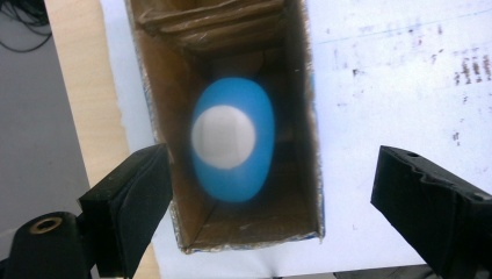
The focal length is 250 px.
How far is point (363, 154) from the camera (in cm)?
31.2
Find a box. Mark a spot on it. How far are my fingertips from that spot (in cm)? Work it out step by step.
Where the fingertips would meet: pixel (267, 156), depth ≈ 11.4 cm
Box: pixel (207, 40), depth ≈ 21.8 cm
Forward = object depth - fingertip depth = 21.8 - 11.4 = 10.4 cm
Right of the fingertips ≈ -4.4 cm
Down from the fingertips ≈ -9.4 cm
Distance = √(forward² + right² + down²) = √(10.4² + (-4.4)² + (-9.4)²) = 14.7 cm
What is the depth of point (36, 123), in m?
1.07
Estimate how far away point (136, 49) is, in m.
0.15
